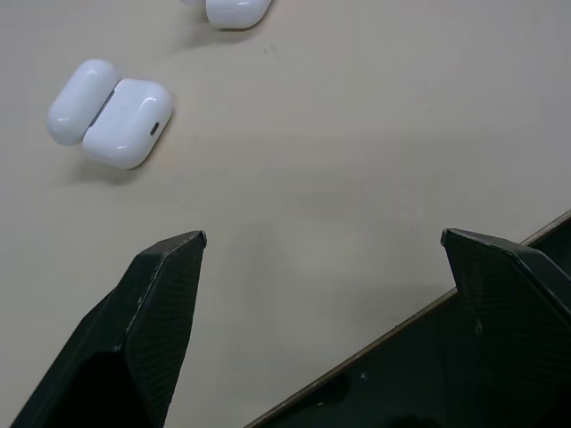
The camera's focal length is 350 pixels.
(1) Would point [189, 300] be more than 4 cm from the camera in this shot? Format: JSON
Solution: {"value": true}
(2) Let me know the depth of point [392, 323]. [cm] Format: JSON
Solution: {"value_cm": 11}
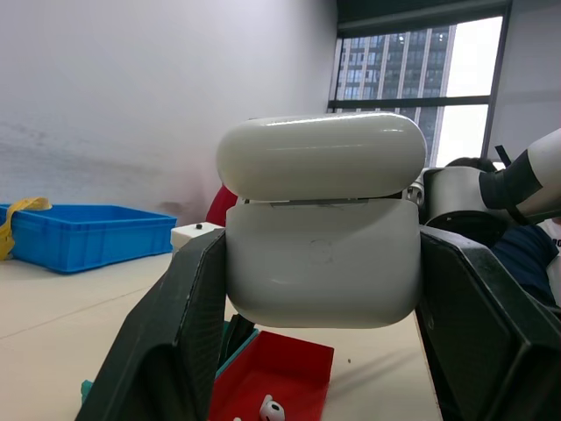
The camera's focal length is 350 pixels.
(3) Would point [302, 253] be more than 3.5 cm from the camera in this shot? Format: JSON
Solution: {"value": true}
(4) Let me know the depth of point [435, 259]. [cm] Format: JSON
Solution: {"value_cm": 8}
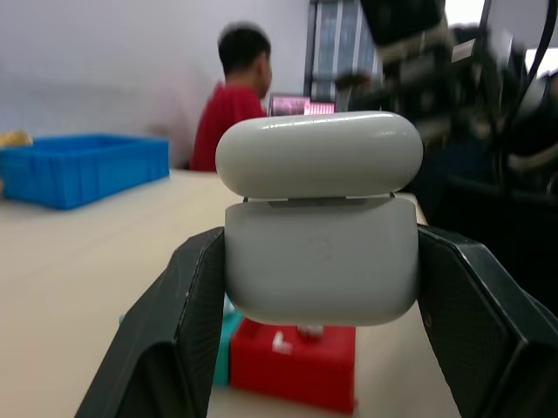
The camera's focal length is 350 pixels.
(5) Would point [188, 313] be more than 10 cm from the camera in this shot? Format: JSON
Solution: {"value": false}
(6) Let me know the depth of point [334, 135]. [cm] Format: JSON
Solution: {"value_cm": 8}
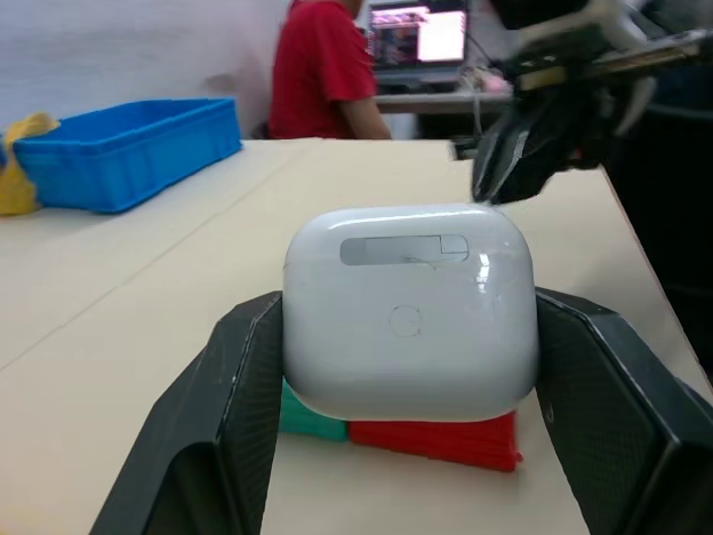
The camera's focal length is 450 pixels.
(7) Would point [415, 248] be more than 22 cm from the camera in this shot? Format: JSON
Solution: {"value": false}
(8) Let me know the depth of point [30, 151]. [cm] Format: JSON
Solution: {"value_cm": 54}
